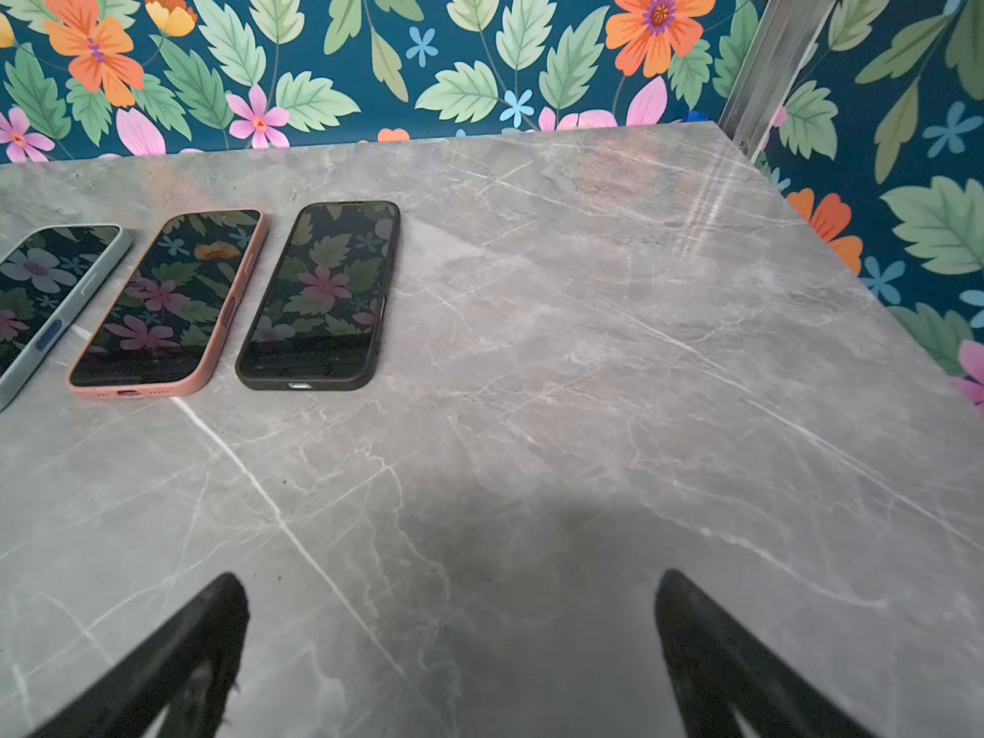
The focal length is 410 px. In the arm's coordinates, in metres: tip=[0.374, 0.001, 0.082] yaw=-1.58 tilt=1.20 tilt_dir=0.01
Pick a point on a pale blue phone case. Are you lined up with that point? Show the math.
Pale blue phone case: at (26, 362)
Spot straight below the gripper: (450, 647)
Error right in the picture ≈ -0.229 m
Error up in the picture ≈ 0.125 m
Picture right, in the arm's axes = (cos(yaw), sin(yaw)) = (cos(-1.58), sin(-1.58)) = (-0.009, -1.000)
Picture up, in the arm's axes = (-sin(yaw), cos(yaw)) = (1.000, -0.009)
Move = error right × picture right + error up × picture up = -0.229 × (-0.009, -1.000) + 0.125 × (1.000, -0.009) = (0.127, 0.228) m
New position = tip + move = (0.374, 0.001) + (0.127, 0.228) = (0.501, 0.229) m
Distance to move = √(0.127² + 0.228²) = 0.261 m
Lined up (within 0.02 m)? 0.261 ≥ 0.02, so no
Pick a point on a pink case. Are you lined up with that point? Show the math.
Pink case: at (186, 385)
Spot straight below the gripper: (450, 647)
Error right in the picture ≈ -0.131 m
Error up in the picture ≈ 0.105 m
Picture right, in the arm's axes = (cos(yaw), sin(yaw)) = (cos(-1.58), sin(-1.58)) = (-0.009, -1.000)
Picture up, in the arm's axes = (-sin(yaw), cos(yaw)) = (1.000, -0.009)
Move = error right × picture right + error up × picture up = -0.131 × (-0.009, -1.000) + 0.105 × (1.000, -0.009) = (0.106, 0.130) m
New position = tip + move = (0.374, 0.001) + (0.106, 0.130) = (0.480, 0.131) m
Distance to move = √(0.106² + 0.130²) = 0.168 m
Lined up (within 0.02 m)? 0.168 ≥ 0.02, so no
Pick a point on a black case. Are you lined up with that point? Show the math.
Black case: at (321, 385)
Spot straight below the gripper: (450, 647)
Error right in the picture ≈ -0.062 m
Error up in the picture ≈ 0.103 m
Picture right, in the arm's axes = (cos(yaw), sin(yaw)) = (cos(-1.58), sin(-1.58)) = (-0.009, -1.000)
Picture up, in the arm's axes = (-sin(yaw), cos(yaw)) = (1.000, -0.009)
Move = error right × picture right + error up × picture up = -0.062 × (-0.009, -1.000) + 0.103 × (1.000, -0.009) = (0.104, 0.061) m
New position = tip + move = (0.374, 0.001) + (0.104, 0.061) = (0.478, 0.062) m
Distance to move = √(0.104² + 0.061²) = 0.121 m
Lined up (within 0.02 m)? 0.121 ≥ 0.02, so no
